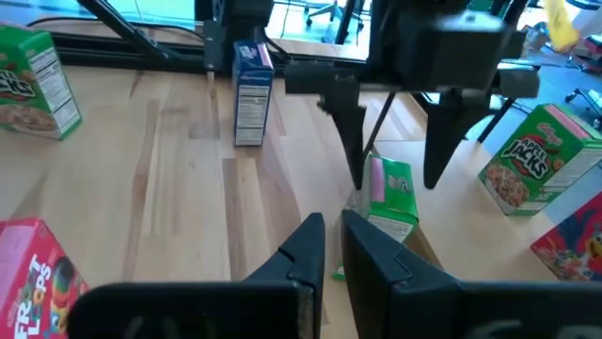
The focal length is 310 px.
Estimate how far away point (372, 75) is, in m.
0.219
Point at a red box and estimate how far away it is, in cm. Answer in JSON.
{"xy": [567, 249], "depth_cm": 31.2}
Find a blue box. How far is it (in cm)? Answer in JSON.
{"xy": [251, 67], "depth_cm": 35.6}
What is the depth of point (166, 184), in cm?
36.3
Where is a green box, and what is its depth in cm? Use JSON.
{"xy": [39, 107], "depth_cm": 34.3}
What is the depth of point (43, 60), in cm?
32.2
